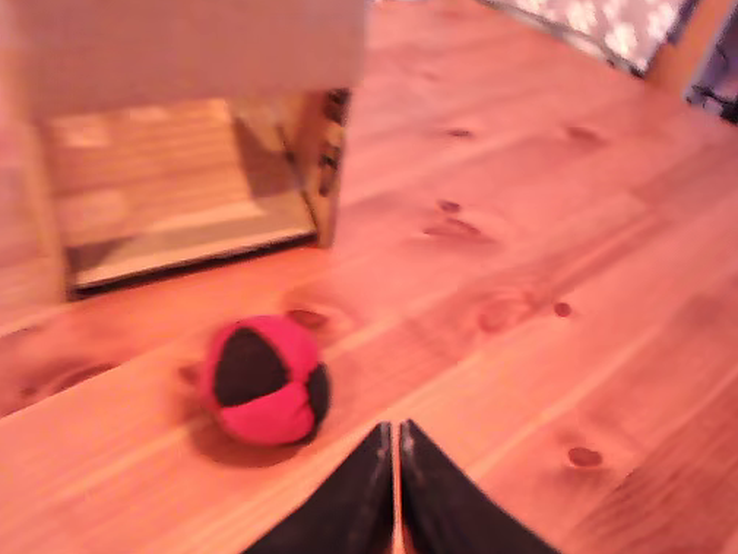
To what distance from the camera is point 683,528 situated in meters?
0.275

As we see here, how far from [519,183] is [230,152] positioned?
0.687 ft

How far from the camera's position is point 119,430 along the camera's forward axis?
27.2 cm

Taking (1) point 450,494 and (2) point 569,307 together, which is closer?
(1) point 450,494

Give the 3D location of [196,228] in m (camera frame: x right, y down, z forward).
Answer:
(-0.092, -0.026, 0.351)

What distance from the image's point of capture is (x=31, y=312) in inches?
12.36

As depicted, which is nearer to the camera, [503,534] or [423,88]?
[503,534]

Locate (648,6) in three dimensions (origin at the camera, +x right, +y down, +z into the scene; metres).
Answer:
(0.285, -0.276, 0.687)

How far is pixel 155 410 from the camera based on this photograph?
0.282 meters

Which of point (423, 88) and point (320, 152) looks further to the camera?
point (423, 88)

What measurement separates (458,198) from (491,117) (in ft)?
0.445

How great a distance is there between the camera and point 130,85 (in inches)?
10.29

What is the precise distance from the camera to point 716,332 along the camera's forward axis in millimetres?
377

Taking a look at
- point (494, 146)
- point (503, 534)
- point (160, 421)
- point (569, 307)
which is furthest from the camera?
point (494, 146)

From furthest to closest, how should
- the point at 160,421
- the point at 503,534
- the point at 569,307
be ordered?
the point at 569,307 → the point at 160,421 → the point at 503,534

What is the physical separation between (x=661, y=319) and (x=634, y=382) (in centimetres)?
6.0

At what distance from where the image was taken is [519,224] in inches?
17.01

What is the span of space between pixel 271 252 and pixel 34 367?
5.31 inches

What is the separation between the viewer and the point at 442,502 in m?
0.093

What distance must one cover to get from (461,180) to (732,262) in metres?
0.186

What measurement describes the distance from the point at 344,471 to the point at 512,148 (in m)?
0.442

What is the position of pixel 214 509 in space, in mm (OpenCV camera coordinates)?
(-60, 89, 252)

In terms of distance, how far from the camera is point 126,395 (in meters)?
0.285
